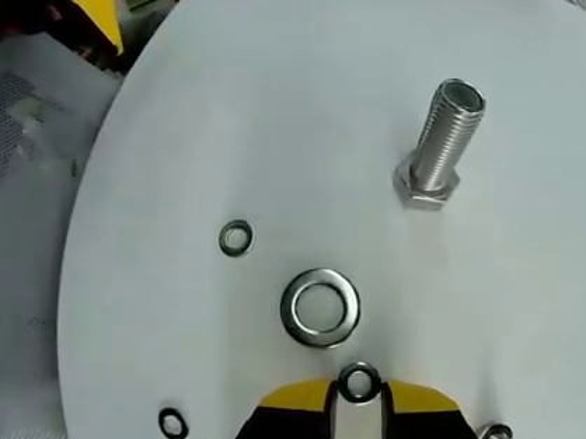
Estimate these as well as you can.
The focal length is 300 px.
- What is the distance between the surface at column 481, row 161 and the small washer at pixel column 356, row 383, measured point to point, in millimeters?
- 134 millimeters
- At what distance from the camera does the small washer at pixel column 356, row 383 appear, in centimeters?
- 10.9 centimeters
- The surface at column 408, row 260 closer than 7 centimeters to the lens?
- no
